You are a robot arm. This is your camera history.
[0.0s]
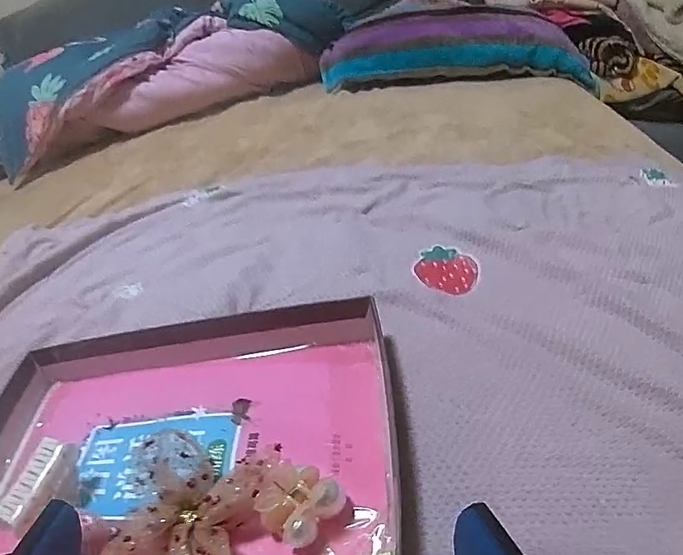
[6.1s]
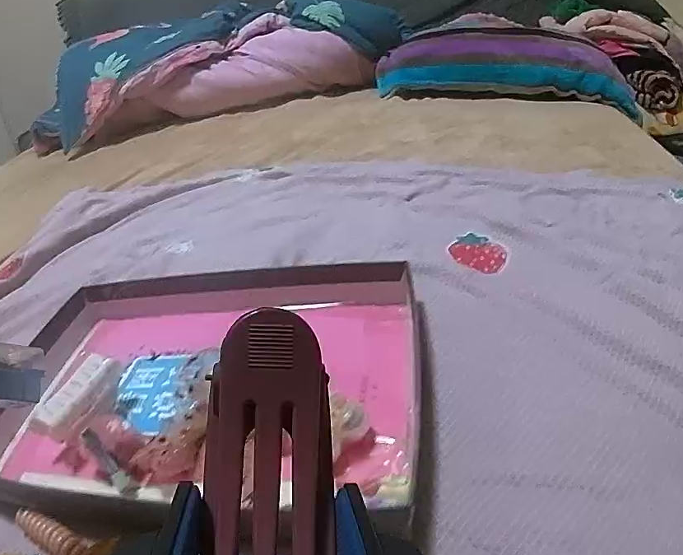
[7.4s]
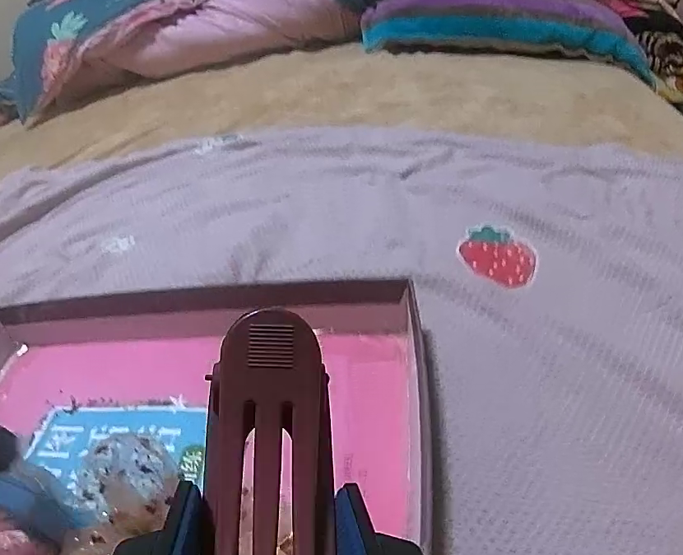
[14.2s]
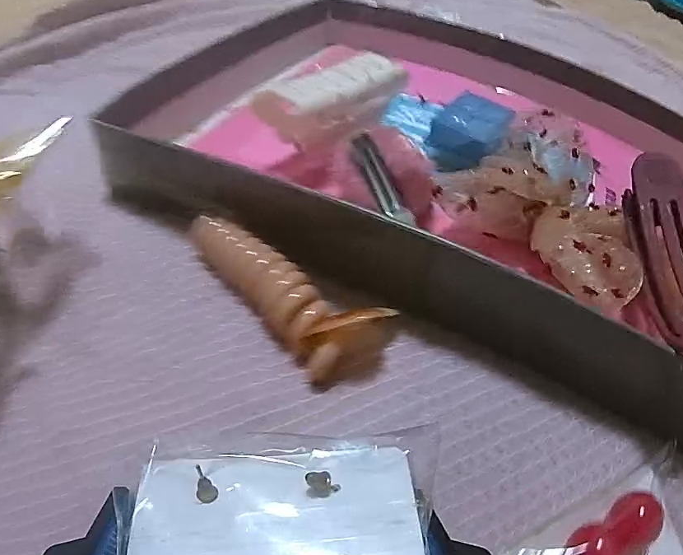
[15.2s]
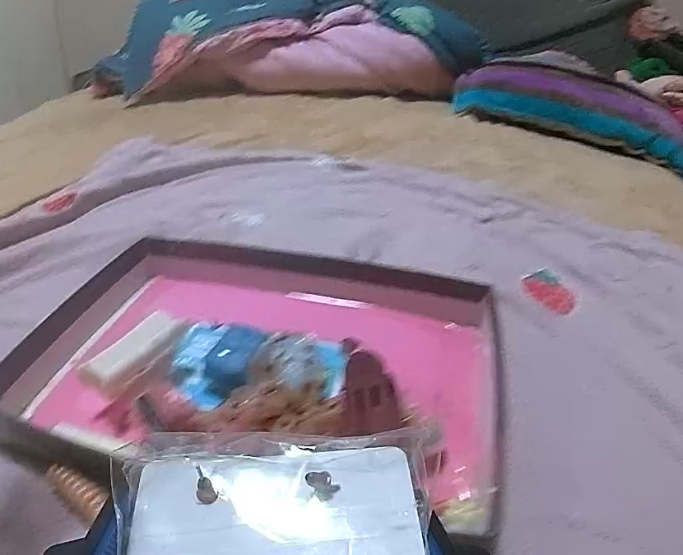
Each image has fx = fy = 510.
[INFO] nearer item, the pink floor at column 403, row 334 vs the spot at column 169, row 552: The spot at column 169, row 552.
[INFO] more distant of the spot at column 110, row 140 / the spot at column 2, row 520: The spot at column 110, row 140.
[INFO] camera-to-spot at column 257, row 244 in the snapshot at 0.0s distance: 0.527 meters.
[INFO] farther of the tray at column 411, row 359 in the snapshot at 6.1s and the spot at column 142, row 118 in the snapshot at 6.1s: The spot at column 142, row 118 in the snapshot at 6.1s.
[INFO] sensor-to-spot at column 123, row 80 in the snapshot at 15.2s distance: 1.333 meters.
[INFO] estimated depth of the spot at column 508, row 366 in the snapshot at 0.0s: 0.329 meters.
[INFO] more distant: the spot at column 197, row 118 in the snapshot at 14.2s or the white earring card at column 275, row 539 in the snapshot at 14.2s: The spot at column 197, row 118 in the snapshot at 14.2s.
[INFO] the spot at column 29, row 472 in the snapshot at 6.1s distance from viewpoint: 0.284 meters.
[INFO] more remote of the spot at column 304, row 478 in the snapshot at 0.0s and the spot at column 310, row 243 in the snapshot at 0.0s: The spot at column 310, row 243 in the snapshot at 0.0s.
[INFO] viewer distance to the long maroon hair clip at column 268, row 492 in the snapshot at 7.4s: 0.105 meters.
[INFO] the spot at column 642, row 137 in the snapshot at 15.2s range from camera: 1.007 meters.
